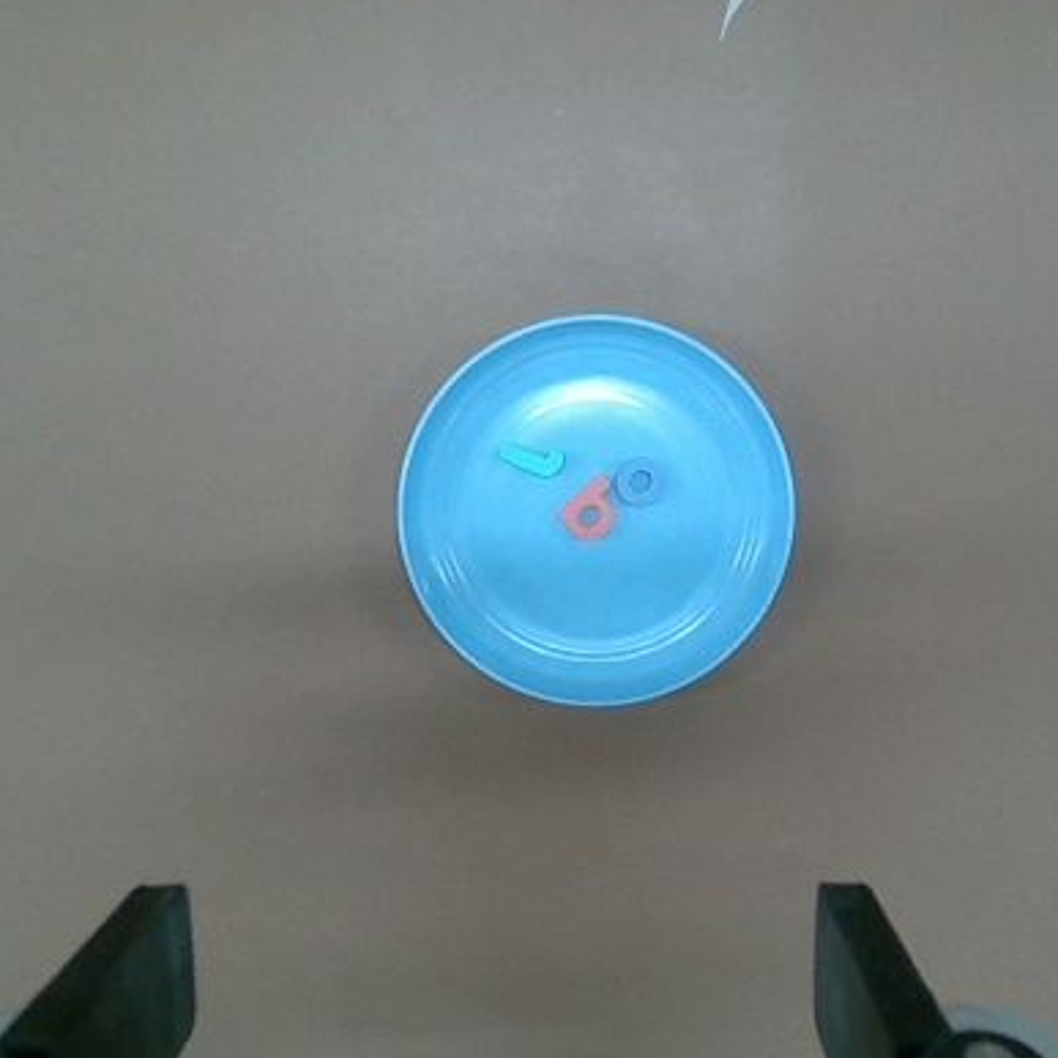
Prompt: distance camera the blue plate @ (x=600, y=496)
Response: I'd say 54.3 cm.

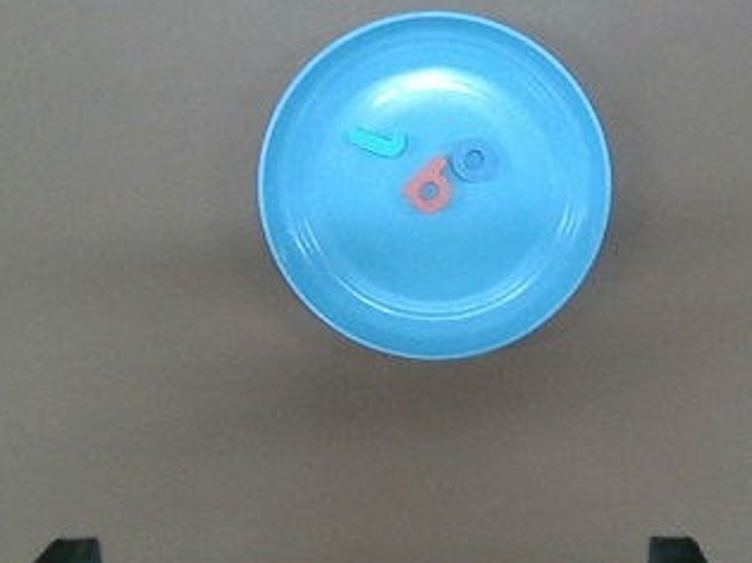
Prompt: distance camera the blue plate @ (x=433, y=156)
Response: I'd say 53.3 cm.

